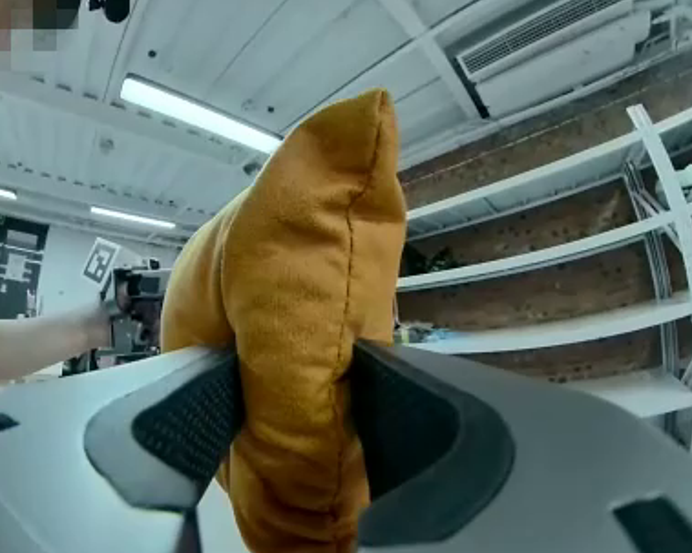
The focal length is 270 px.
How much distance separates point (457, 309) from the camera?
2.072m

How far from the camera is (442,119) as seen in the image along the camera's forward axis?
2.136m

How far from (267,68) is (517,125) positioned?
1881 mm

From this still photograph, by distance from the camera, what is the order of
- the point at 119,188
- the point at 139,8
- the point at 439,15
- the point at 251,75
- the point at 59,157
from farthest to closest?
the point at 119,188, the point at 59,157, the point at 251,75, the point at 439,15, the point at 139,8

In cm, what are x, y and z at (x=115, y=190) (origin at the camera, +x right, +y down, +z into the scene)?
(-296.0, -97.7, 268.5)

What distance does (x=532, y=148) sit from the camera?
1.694 m

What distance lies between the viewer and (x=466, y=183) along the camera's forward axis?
202.9 cm

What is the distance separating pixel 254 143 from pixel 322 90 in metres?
0.634

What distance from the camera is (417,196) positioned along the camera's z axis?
2303 mm

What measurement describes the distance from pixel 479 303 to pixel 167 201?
3.853 metres

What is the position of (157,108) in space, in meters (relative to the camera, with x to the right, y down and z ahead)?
(-1.087, -0.938, 1.161)

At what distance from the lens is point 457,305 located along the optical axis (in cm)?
207.2

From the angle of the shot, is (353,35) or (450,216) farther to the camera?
(450,216)

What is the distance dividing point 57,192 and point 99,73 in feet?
7.399

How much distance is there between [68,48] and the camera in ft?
2.506

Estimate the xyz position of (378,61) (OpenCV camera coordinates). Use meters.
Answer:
(0.264, -1.380, 1.454)

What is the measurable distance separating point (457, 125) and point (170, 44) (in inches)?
90.10

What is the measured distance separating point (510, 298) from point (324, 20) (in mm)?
2112

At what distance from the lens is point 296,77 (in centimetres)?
151.1

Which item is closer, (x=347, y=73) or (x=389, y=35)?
(x=389, y=35)

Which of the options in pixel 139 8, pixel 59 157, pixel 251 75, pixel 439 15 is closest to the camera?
pixel 139 8

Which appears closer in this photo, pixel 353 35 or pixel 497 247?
pixel 353 35

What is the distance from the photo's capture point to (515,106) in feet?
5.268
